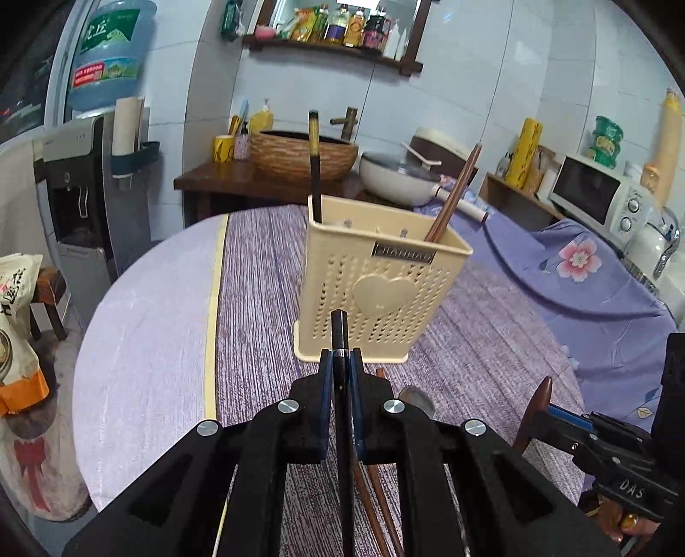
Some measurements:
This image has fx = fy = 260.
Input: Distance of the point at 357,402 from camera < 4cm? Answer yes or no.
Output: No.
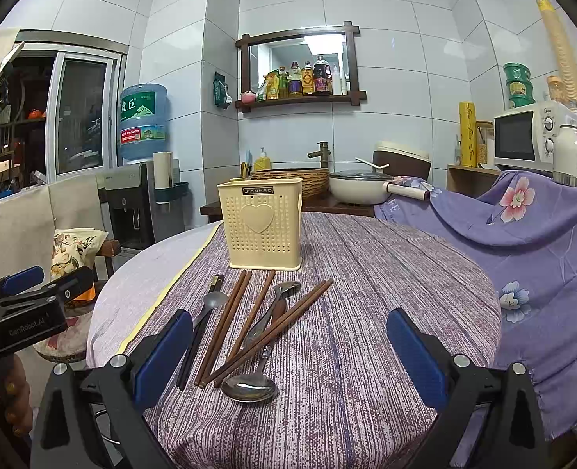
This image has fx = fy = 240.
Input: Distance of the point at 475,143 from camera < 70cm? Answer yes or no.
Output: No.
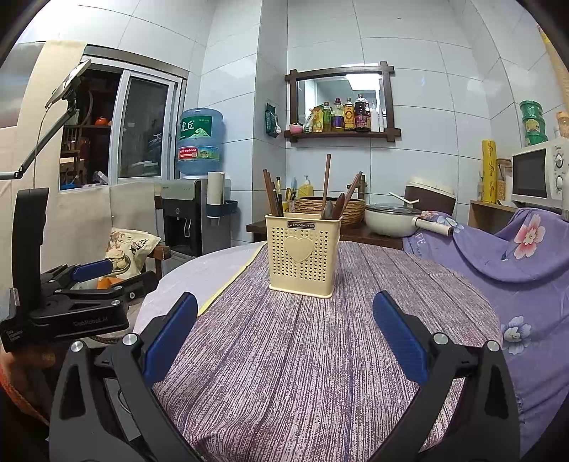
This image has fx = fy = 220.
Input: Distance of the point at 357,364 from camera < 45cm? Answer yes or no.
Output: Yes.
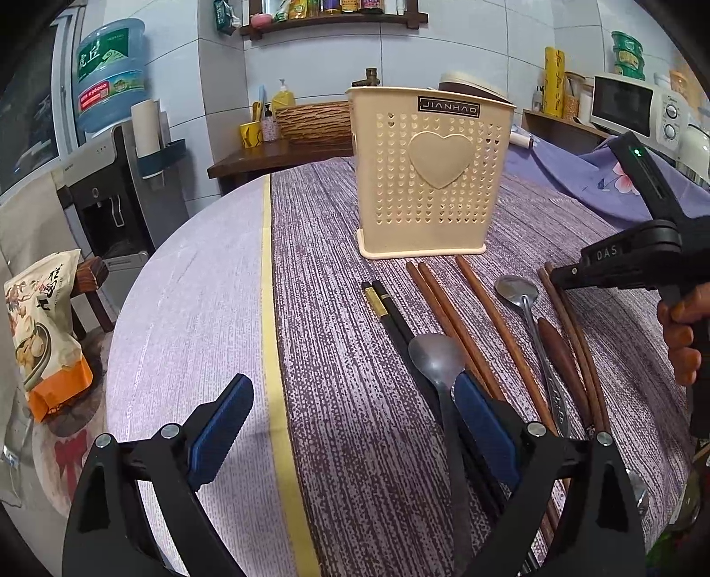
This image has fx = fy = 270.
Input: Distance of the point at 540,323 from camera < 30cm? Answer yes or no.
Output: Yes.
